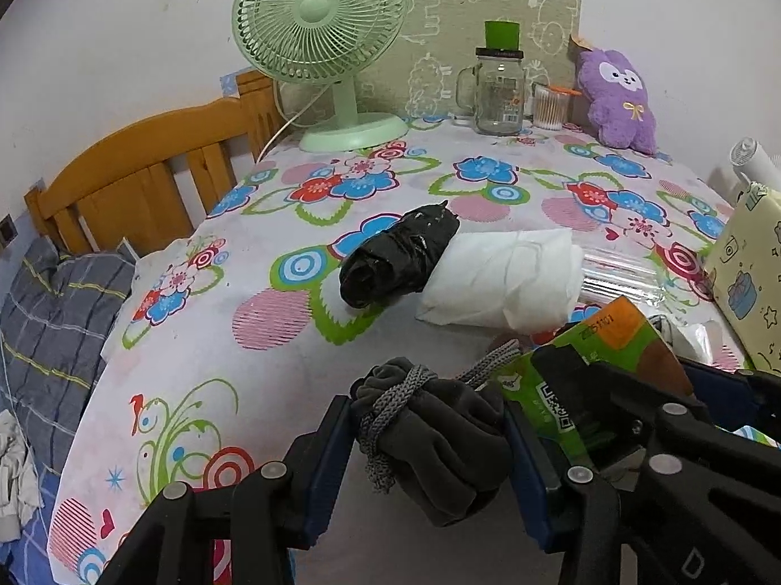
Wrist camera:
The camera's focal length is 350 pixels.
more remote of the white folded cloth seen at (506,283) and the floral table seen at (286,328)	The floral table.
more remote of the green fan seen at (319,29) and the wooden headboard seen at (139,181)	The wooden headboard.
the white folded cloth seen at (506,283)_width	86 millimeters.
the wooden headboard seen at (139,181) → the green fan seen at (319,29) length	591 millimeters.
